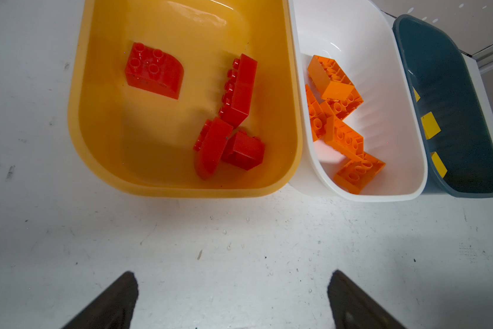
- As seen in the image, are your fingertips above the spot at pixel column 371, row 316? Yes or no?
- Yes.
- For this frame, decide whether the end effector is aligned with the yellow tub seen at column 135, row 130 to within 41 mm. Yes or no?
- No
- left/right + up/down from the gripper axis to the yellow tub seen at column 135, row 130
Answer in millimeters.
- The sideways and vertical offset from the gripper's axis to the yellow tub seen at column 135, row 130 is 87 mm to the left and 33 mm up.
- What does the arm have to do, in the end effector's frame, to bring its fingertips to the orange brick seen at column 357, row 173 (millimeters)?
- You'd move 157 mm to the right, 30 mm down and 152 mm forward.
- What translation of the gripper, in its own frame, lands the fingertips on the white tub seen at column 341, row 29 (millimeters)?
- In the tool frame, the offset from the fingertips to the white tub seen at column 341, row 29 is 161 mm to the right, 124 mm up and 272 mm forward.
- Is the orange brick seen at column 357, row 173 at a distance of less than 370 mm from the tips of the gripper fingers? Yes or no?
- Yes
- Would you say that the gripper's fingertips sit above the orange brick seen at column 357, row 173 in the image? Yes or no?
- No.
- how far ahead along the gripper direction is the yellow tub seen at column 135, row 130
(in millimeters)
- Roughly 118 mm.
